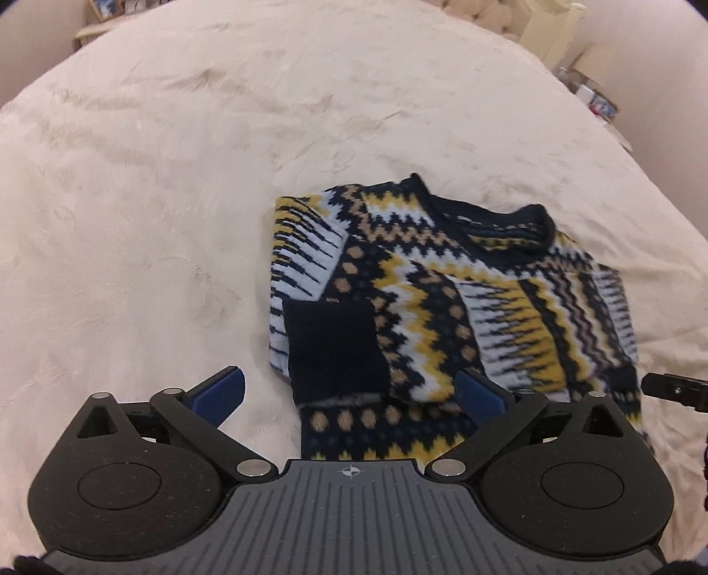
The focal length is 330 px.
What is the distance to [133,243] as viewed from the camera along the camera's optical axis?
22.1 centimetres

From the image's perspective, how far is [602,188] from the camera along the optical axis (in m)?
0.504

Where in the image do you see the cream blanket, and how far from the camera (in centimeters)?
[177,198], 25.3 centimeters

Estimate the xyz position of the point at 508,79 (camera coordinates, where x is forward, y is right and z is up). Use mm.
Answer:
(669, 398, 586)

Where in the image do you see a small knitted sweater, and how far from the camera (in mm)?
(442,300), 266 mm

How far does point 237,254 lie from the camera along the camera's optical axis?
0.809 ft

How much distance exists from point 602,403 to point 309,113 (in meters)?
0.415

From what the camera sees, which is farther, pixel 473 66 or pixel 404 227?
pixel 473 66

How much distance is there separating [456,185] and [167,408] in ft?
1.213

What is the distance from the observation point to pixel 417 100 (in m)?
0.457

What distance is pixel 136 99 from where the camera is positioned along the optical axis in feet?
1.007

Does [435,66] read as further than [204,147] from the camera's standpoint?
Yes

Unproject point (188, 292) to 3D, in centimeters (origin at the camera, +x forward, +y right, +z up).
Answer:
(21.9, -12.6, 0.5)

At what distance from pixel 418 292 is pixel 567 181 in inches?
16.78

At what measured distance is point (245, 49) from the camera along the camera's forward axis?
42.2cm

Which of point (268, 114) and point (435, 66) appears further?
point (435, 66)

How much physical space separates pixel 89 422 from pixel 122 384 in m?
0.137

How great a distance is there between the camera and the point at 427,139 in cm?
39.8

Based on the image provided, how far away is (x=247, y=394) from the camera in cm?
20.2

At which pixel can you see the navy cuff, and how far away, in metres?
(336, 345), 0.222 metres
